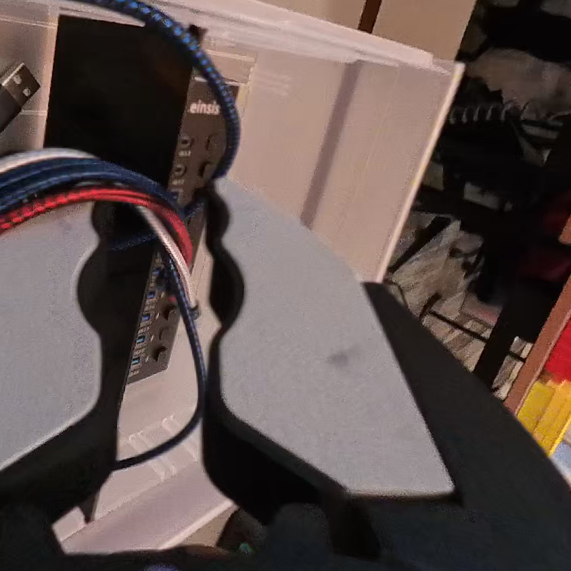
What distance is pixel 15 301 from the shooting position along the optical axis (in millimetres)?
82

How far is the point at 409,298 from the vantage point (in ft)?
10.930

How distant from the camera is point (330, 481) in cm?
7.0

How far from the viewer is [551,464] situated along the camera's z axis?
0.257 feet

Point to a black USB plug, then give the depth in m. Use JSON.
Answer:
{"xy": [3, 97], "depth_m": 0.175}

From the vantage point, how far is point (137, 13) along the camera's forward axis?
0.106 metres

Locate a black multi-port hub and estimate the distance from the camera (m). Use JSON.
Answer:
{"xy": [143, 132], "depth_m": 0.167}

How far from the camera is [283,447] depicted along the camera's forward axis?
72 millimetres

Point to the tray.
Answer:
(354,132)
